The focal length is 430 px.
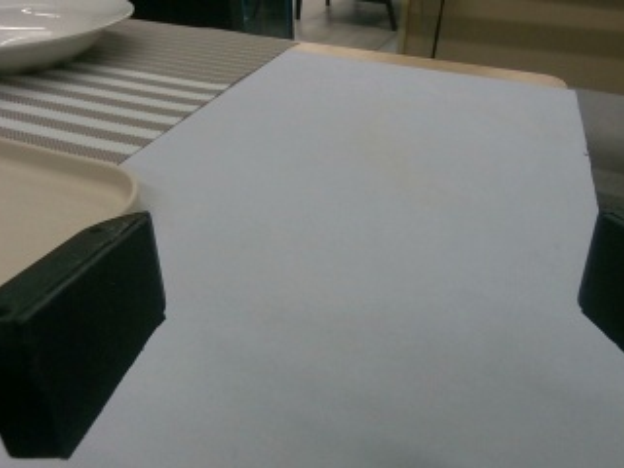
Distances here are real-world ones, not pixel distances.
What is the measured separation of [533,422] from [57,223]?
0.223 meters

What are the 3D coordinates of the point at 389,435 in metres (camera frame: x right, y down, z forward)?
(0.024, 0.063, 0.131)

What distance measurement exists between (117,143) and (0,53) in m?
0.148

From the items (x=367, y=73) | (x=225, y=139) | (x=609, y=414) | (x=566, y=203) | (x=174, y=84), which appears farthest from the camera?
(x=367, y=73)

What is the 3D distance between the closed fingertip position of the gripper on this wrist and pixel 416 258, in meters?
0.090

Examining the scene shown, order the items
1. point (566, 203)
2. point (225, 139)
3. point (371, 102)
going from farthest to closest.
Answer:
point (371, 102)
point (225, 139)
point (566, 203)

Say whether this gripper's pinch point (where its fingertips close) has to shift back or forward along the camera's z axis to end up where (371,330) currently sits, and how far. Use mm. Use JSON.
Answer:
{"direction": "forward", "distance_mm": 52}

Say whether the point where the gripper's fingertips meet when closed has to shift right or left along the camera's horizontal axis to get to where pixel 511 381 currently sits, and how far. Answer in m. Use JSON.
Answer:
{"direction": "right", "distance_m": 0.054}

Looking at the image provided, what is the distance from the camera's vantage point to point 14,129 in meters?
0.303

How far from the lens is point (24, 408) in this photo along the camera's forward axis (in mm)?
63

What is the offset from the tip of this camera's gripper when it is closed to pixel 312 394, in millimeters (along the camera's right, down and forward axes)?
(-16, 48, 32)

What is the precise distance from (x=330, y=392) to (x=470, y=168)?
0.173 meters

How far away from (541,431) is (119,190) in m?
0.219

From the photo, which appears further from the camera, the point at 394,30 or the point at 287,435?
the point at 394,30

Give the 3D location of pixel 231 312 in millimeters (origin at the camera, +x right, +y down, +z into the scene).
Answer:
(-32, 32, 174)

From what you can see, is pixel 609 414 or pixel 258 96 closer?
pixel 609 414

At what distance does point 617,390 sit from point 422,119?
0.222m

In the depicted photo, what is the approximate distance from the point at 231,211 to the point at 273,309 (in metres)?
0.072

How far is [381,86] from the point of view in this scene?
0.363 metres

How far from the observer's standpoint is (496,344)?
15.6 cm

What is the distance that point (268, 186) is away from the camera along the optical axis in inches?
9.62

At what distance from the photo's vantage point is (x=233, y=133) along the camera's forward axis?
296 millimetres

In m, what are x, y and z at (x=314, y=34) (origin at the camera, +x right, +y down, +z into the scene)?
(0.026, -1.403, 2.968)

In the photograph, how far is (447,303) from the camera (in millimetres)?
173

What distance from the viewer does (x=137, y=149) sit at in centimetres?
28.1

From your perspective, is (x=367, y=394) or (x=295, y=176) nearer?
(x=367, y=394)

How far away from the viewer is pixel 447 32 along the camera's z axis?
53.79 inches
